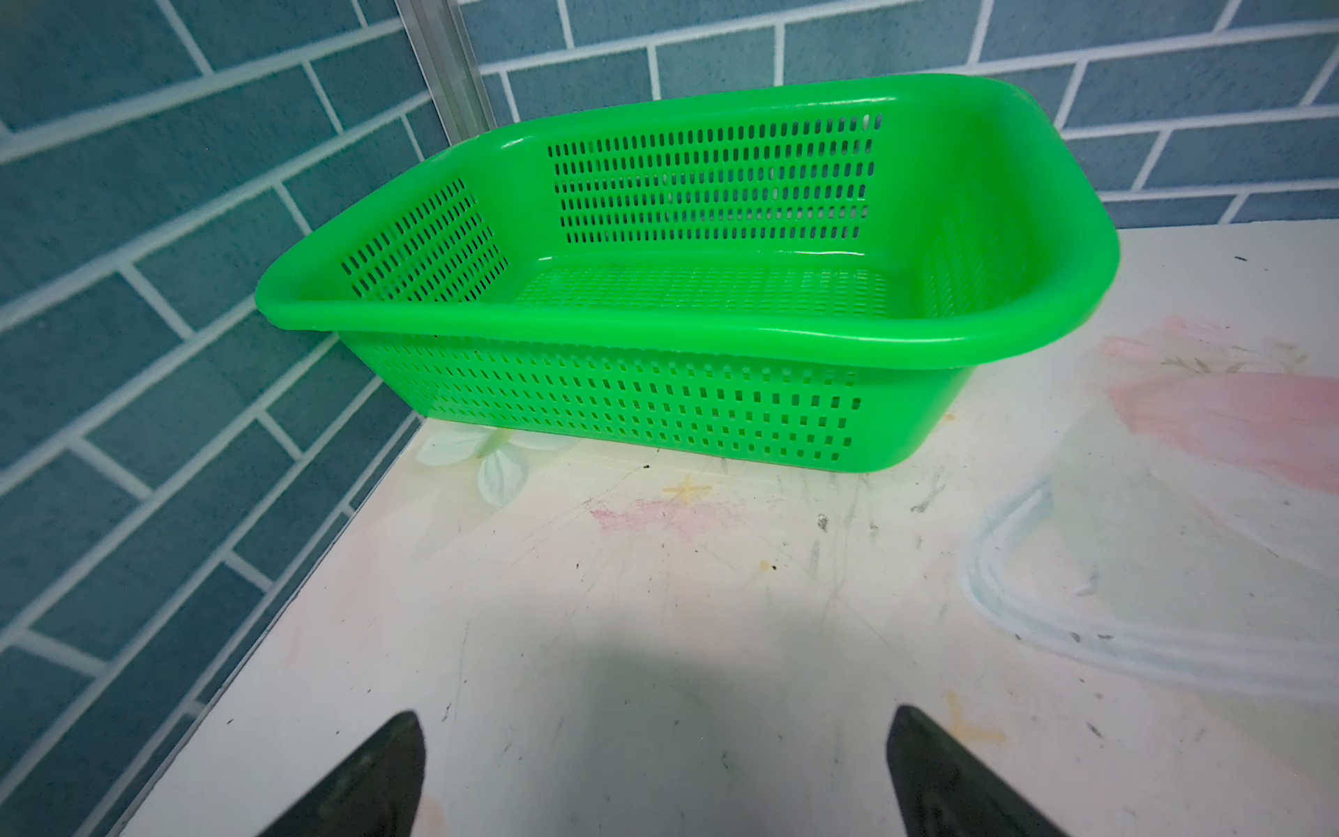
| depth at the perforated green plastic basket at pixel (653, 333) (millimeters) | 159 |
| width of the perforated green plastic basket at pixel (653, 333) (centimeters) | 31 |
